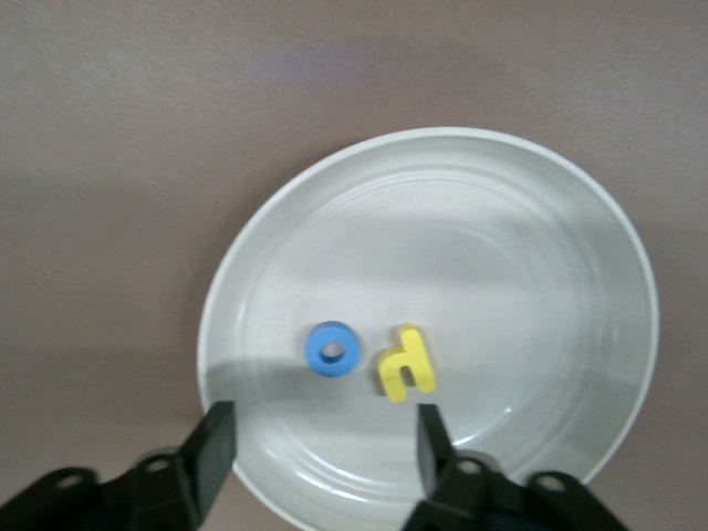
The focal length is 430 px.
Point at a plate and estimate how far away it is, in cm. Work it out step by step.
Location: (532, 222)
Edge pixels: (198, 381), (651, 266)
Apparent size = √((651 − 198)² + (381 − 266)²) = 467 px
Physical size ≈ 19.4 cm
Distance from the camera = focal length × physical size ÷ apparent size = 430 × 19.4 ÷ 467 = 17.9 cm
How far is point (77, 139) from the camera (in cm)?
17.4
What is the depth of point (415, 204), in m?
0.185
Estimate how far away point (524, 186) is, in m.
0.179
